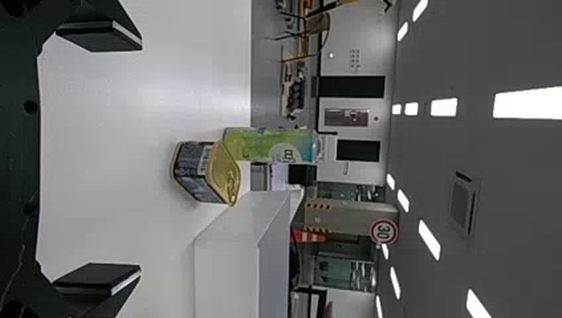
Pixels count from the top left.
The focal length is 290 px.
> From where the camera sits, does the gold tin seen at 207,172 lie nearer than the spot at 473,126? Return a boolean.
true
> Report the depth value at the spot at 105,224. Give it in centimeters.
Somewhere near 23.1 centimeters.
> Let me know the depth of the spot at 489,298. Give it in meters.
Approximately 3.127 meters.
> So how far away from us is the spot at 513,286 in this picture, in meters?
It's 2.772 meters away.
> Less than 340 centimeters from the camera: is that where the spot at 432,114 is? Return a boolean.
false
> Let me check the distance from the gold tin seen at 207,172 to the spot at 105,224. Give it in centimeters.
About 10.8 centimeters.
